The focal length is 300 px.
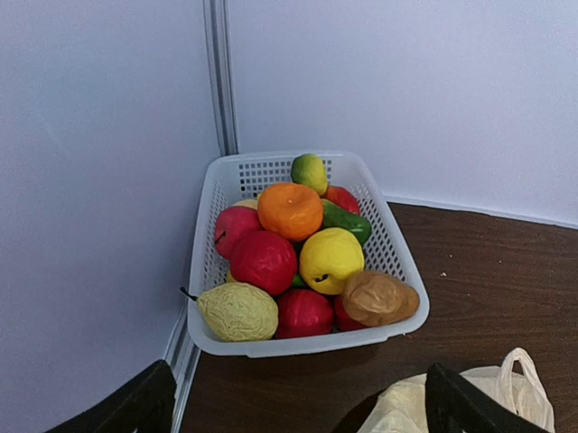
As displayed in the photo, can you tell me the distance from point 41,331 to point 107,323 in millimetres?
92

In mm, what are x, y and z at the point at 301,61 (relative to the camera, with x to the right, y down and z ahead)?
(8, -274, 459)

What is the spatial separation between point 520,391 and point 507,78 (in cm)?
49.4

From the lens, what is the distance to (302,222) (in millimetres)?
349

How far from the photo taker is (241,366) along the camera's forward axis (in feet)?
1.181

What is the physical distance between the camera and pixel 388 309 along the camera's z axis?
0.279m

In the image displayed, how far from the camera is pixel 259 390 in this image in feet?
1.111

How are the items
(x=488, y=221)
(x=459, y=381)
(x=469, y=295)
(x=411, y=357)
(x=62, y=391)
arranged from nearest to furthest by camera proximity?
(x=459, y=381)
(x=62, y=391)
(x=411, y=357)
(x=469, y=295)
(x=488, y=221)

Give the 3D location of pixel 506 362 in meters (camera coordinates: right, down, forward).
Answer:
(0.209, 0.136, 0.233)

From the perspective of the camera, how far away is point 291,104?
514 mm

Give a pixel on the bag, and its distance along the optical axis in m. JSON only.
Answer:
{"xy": [406, 410], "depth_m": 0.253}

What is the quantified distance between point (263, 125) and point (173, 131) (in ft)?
0.696

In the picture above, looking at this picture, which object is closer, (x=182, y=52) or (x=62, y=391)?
(x=62, y=391)

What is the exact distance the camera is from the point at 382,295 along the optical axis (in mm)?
282

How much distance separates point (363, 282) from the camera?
0.291 metres

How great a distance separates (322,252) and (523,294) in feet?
1.322

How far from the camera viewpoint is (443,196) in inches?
23.52

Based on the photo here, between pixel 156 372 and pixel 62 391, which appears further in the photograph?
pixel 62 391
